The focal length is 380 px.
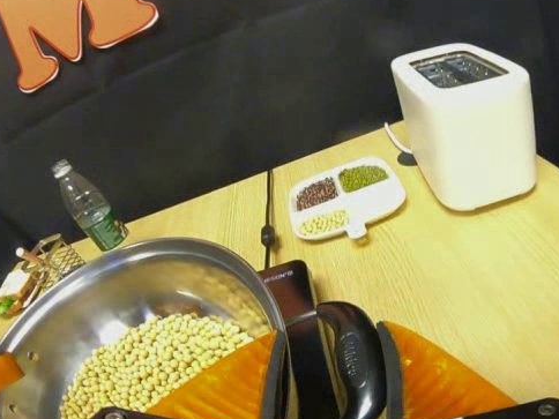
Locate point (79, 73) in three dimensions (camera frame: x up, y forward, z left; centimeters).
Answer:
(30.7, 64.5, 43.8)

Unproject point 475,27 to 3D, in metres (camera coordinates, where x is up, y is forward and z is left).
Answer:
(0.445, 0.622, -0.421)

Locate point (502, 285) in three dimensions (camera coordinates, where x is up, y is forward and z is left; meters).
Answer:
(-0.087, 0.289, -0.203)

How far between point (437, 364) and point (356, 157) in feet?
1.805

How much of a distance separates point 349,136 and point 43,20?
754 mm

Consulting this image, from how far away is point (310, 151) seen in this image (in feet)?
2.602

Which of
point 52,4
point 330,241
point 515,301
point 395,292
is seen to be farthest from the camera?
point 52,4

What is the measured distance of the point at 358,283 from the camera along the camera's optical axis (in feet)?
1.258

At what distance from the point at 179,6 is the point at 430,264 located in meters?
0.662

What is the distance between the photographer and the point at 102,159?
2.516 ft

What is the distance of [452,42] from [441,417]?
2.655 ft

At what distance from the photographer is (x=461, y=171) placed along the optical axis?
349 millimetres

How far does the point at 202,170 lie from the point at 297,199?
1.041 feet

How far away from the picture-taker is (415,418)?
0.252 feet

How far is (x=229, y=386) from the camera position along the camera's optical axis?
10.3cm

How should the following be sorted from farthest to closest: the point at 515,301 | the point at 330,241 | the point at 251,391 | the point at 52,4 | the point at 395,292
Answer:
the point at 52,4, the point at 330,241, the point at 395,292, the point at 515,301, the point at 251,391

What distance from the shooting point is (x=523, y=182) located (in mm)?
343

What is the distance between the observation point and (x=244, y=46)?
651 millimetres

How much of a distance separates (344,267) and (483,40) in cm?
65.8

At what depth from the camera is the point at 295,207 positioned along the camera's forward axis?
551mm

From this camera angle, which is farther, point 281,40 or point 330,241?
point 281,40

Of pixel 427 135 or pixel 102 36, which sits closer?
pixel 427 135

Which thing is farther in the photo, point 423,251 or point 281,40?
point 281,40
